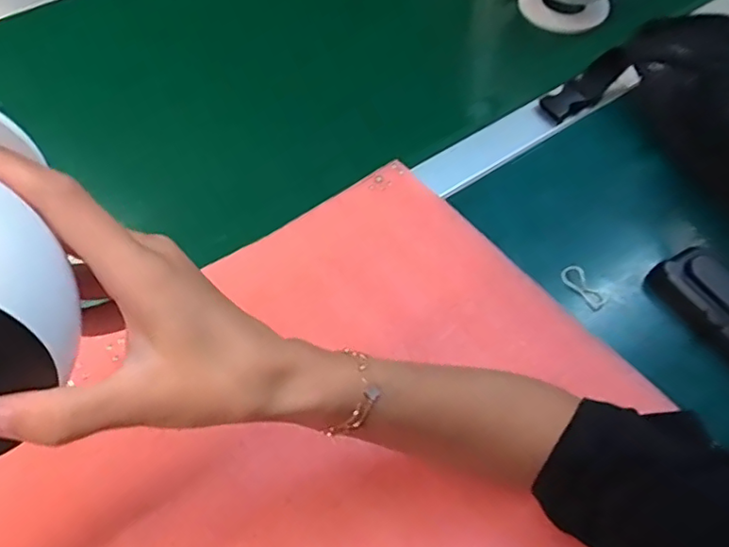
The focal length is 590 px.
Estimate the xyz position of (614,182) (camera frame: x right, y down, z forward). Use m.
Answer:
(0.214, -0.078, 0.515)

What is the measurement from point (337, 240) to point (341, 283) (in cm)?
3.8

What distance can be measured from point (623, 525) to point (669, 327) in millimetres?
188

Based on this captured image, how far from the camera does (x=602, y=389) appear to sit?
0.401 meters

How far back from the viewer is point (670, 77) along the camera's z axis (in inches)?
20.23

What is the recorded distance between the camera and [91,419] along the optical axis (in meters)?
0.194

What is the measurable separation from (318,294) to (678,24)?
410mm

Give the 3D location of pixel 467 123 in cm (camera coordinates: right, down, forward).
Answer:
(18.4, -27.0, 106.9)

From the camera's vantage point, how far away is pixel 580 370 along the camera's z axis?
406mm

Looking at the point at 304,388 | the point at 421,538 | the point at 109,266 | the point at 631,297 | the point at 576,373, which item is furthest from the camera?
the point at 631,297

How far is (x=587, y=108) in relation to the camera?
55.8 cm

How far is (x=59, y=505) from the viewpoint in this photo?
13.83 inches

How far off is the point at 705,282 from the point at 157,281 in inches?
15.31

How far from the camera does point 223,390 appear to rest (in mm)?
217

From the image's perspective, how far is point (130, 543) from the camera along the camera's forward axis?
339 mm

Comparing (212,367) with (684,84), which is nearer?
(212,367)

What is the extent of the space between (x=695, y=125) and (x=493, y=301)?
24.4 centimetres

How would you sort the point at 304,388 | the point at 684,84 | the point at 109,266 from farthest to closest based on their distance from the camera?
1. the point at 684,84
2. the point at 304,388
3. the point at 109,266

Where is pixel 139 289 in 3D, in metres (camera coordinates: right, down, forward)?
(-0.080, 0.006, 0.208)

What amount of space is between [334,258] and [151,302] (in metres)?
0.251

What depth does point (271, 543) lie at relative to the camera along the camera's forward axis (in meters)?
0.340

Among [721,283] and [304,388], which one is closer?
[304,388]

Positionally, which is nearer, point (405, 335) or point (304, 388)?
point (304, 388)
